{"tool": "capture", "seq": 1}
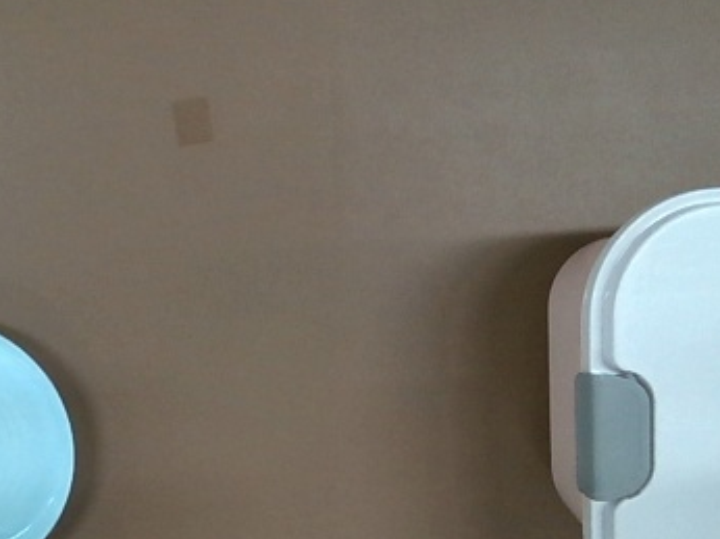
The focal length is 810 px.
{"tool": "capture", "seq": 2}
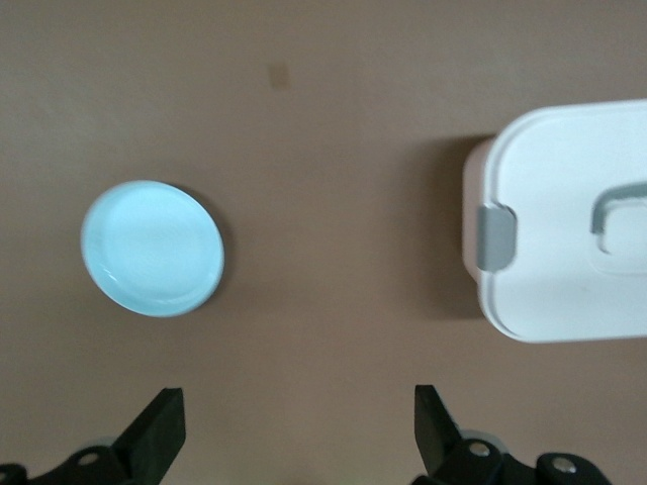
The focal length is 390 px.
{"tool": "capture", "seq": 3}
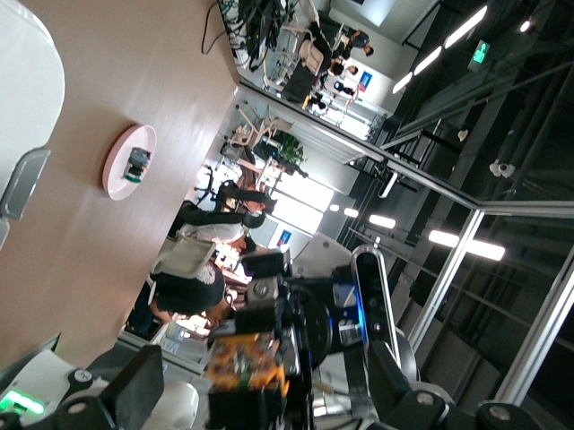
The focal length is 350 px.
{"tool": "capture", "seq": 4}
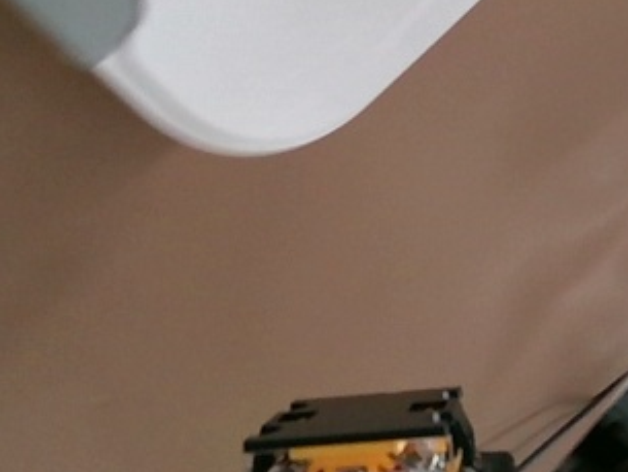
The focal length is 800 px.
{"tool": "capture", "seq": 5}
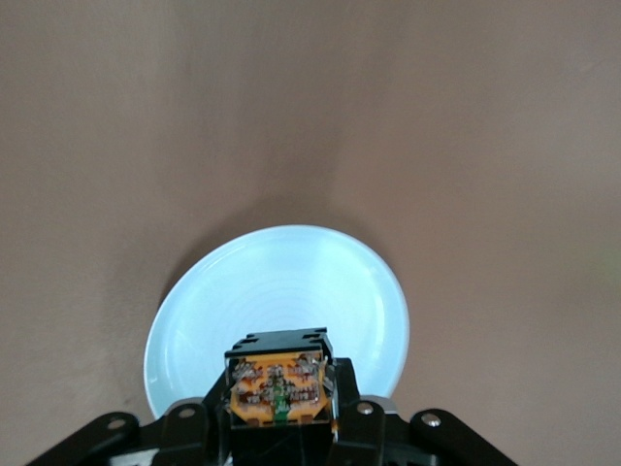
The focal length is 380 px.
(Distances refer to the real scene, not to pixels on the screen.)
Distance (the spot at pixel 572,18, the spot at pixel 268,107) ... 25.6 centimeters.
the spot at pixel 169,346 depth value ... 24.7 centimeters.
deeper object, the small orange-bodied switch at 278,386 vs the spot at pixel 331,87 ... The spot at pixel 331,87.
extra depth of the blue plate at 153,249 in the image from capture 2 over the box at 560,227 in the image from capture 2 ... 15.9 centimeters.
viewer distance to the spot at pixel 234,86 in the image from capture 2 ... 49.0 centimeters.
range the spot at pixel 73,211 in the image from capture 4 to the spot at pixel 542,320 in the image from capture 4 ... 41.6 centimeters.
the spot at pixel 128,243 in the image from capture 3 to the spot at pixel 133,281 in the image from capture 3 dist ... 26.9 centimeters.
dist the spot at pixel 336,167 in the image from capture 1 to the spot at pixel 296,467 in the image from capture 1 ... 20.6 centimeters.
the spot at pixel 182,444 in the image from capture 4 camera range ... 54.7 centimeters.
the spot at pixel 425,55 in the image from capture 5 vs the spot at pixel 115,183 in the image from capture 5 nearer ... The spot at pixel 115,183 in the image from capture 5.
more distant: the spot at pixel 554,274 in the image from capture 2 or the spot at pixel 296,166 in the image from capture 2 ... The spot at pixel 296,166 in the image from capture 2.
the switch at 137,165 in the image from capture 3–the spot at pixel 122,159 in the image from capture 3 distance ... 5.3 centimeters.
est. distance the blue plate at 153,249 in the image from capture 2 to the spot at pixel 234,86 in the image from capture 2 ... 24.4 centimeters.
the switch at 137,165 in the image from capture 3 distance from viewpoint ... 78.0 centimeters.
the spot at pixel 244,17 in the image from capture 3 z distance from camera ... 104.4 centimeters.
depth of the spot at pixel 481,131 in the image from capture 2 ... 50.4 centimeters.
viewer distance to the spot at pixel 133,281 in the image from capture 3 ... 122.5 centimeters.
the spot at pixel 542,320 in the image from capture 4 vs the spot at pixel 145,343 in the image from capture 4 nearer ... The spot at pixel 145,343 in the image from capture 4.
